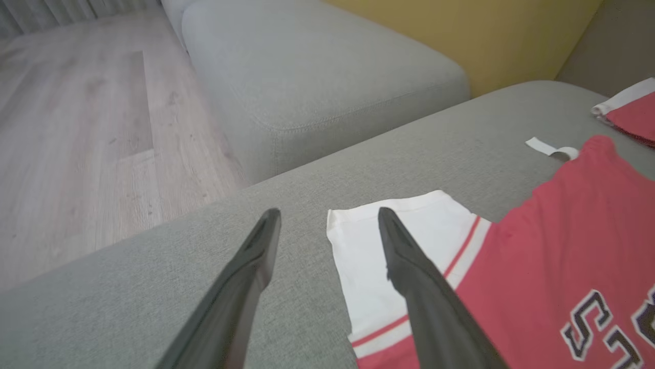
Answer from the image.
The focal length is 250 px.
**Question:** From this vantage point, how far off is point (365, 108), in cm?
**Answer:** Approximately 48.8 cm.

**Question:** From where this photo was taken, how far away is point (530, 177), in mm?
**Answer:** Approximately 287 mm.

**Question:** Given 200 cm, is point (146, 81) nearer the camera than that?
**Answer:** Yes.

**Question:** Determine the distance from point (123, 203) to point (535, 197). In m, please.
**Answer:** Approximately 1.003 m.

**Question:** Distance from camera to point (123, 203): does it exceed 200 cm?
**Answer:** No.

